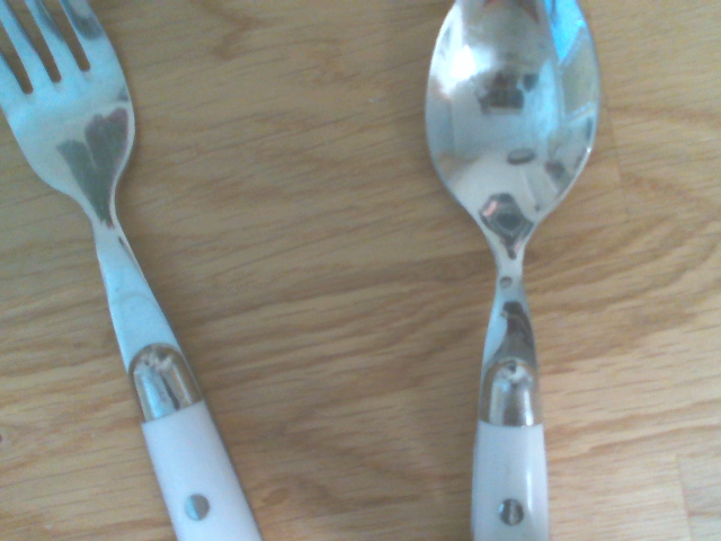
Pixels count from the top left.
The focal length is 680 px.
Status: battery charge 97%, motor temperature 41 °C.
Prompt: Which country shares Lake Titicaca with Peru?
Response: Bolivia shares Lake Titicaca with Peru.

Prompt: Looking at this photo, what's the depth of the spot at pixel [338, 342]? Measure in cm. Round it.
Response: 15 cm

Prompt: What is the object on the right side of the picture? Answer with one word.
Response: Spoon

Prompt: How far does the spoon near [513, 113] lie from the point of view of this shot? Measure in cm. Round it.
Response: 14 cm

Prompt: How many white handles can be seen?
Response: There are two white handles.

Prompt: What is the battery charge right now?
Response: The battery charge is 97%.

Prompt: Tell me the distance between the camera and the fork near [85, 135]. Measure in cm. Round it.
Response: 14 cm

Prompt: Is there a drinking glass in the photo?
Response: No, there is no drinking glass in the photo.

